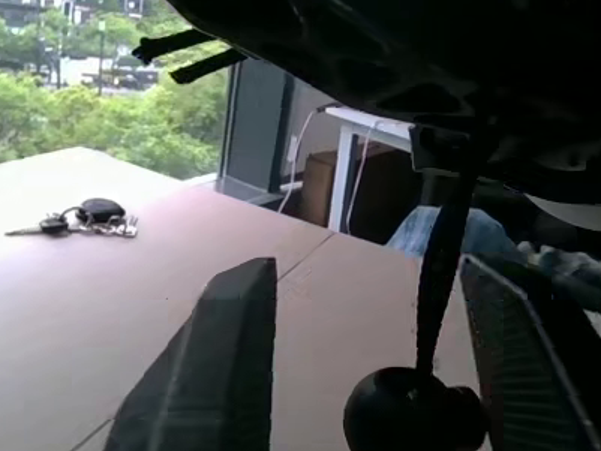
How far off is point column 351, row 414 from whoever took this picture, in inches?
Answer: Point column 351, row 414 sits about 4.1 in away.
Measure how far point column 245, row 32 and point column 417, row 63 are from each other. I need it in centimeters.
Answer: 2.4 cm
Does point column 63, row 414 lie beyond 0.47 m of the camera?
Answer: no
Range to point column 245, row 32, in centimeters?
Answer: That's 7.7 cm.
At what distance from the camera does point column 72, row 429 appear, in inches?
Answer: About 12.9 in from the camera.
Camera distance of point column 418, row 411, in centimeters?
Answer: Its depth is about 9.4 cm.
